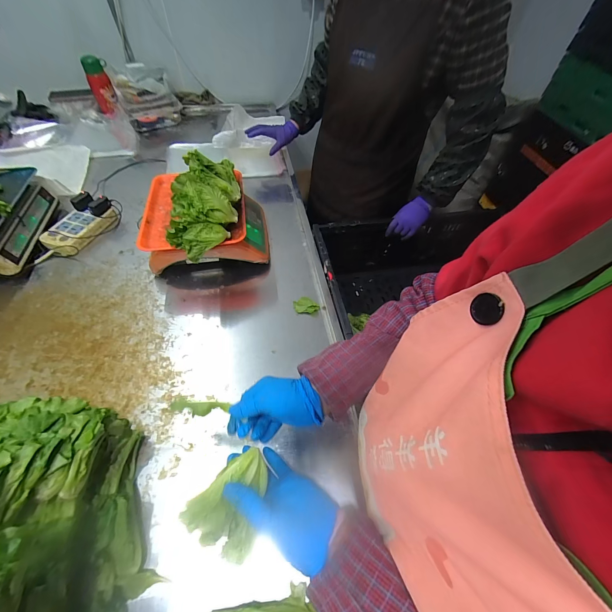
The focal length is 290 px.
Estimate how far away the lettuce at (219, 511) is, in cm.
32.5
